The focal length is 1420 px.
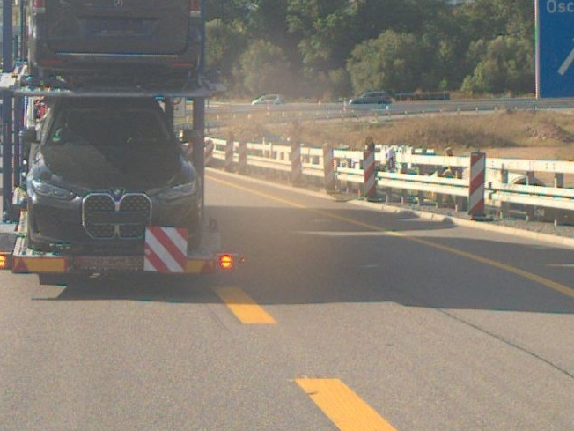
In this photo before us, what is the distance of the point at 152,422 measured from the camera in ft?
26.1

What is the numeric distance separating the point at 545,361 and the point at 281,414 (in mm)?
2664

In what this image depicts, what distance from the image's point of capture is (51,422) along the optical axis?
7.98m

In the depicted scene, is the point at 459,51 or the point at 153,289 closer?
the point at 153,289

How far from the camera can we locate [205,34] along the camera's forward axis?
17.5m

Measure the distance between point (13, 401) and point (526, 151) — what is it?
1904cm

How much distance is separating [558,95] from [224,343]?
14.4 meters

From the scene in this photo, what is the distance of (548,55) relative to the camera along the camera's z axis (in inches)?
960

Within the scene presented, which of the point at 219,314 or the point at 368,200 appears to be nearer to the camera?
the point at 219,314

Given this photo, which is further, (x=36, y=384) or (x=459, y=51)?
(x=459, y=51)

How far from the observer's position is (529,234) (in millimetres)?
23503

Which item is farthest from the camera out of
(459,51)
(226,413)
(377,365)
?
(459,51)

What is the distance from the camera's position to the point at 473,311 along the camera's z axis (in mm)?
13288

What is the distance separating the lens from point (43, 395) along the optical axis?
8.78m

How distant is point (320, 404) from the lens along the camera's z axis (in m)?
8.62

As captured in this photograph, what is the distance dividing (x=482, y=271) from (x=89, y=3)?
5865mm

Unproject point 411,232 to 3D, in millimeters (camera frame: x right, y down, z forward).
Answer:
(2061, 256, 24327)

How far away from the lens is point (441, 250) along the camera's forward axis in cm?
2044

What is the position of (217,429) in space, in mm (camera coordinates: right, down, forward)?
(-380, 1110, 7811)

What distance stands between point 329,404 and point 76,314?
4923 mm

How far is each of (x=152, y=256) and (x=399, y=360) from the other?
170 inches

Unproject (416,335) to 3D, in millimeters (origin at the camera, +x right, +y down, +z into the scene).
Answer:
(1025, 912, 11675)

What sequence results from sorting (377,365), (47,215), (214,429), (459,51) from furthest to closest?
(459,51) > (47,215) > (377,365) > (214,429)
